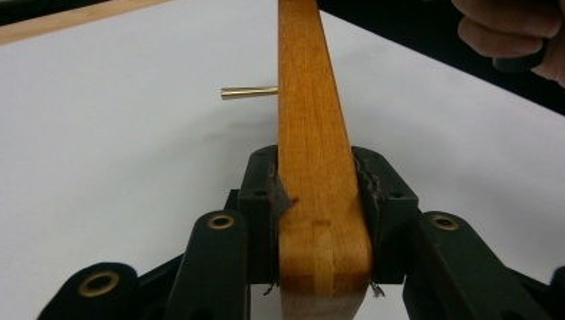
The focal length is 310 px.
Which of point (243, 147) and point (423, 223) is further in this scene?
point (243, 147)

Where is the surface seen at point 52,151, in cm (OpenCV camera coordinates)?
(-17.4, -0.6, 23.6)

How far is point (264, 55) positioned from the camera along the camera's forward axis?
14.03 inches

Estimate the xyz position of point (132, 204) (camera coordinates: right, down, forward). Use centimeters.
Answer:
(-10.1, 3.0, 21.1)

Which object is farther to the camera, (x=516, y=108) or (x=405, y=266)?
(x=516, y=108)

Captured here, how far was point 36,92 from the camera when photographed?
0.916ft

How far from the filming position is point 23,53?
318 mm

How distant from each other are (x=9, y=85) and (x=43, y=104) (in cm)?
4.6

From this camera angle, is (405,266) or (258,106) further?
(258,106)

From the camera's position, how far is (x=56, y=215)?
7.87 inches

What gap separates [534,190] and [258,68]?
27.7 cm

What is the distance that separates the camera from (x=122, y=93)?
28.9 centimetres

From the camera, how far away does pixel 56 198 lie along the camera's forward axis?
209 mm

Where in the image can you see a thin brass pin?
(248, 92)

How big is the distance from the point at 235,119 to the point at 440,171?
0.593ft

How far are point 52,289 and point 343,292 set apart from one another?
177 mm

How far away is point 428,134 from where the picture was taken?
0.29m

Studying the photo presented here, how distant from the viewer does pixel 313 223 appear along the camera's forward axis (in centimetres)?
7.6
